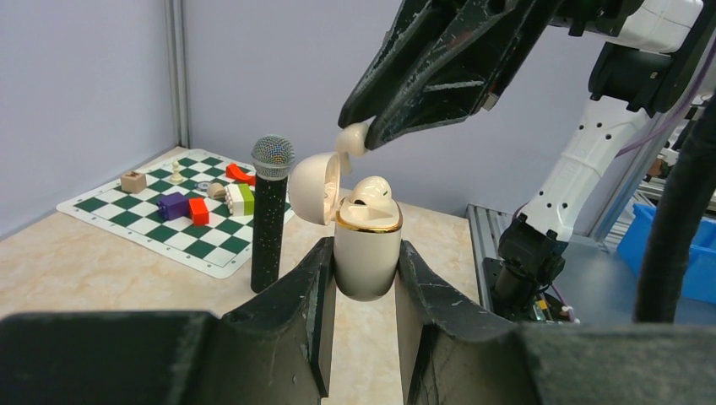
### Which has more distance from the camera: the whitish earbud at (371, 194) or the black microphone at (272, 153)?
black microphone

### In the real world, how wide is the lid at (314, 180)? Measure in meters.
0.017

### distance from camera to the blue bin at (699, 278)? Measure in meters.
0.672

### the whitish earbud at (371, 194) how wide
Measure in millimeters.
13

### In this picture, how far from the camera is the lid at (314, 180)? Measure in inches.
4.4

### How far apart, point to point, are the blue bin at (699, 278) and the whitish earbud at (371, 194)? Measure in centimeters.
84.2

